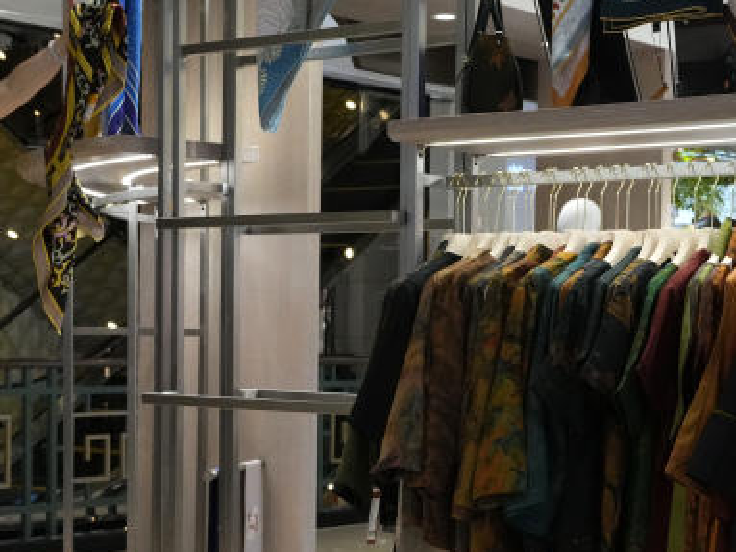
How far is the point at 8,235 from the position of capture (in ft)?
36.9

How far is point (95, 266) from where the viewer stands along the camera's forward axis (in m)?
11.1

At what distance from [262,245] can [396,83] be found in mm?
6821

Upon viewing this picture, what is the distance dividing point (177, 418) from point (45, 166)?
0.87 metres

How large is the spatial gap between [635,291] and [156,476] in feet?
5.32

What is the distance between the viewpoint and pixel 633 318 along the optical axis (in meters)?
2.77

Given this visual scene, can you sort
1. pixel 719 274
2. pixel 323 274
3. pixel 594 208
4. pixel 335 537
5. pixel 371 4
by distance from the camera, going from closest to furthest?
pixel 719 274
pixel 594 208
pixel 371 4
pixel 335 537
pixel 323 274

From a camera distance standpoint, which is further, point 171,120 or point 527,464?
point 171,120

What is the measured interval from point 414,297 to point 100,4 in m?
1.35

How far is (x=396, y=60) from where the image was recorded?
36.6 ft

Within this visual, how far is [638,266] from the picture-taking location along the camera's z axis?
2.85m

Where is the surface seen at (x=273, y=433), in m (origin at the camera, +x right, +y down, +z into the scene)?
(-0.30, 0.50, 4.97)

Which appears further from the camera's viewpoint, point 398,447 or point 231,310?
point 231,310

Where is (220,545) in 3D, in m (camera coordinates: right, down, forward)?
(-0.41, 0.74, 4.32)

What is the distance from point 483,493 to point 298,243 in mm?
2410

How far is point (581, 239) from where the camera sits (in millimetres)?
3088

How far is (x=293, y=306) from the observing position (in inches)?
201

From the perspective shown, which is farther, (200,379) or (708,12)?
(200,379)

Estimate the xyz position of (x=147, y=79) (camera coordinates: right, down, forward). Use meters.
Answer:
(-0.74, -0.65, 5.36)

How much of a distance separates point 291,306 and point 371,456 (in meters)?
1.95

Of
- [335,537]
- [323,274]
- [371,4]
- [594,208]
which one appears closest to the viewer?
[594,208]

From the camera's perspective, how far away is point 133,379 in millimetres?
4867

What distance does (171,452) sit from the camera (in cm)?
393
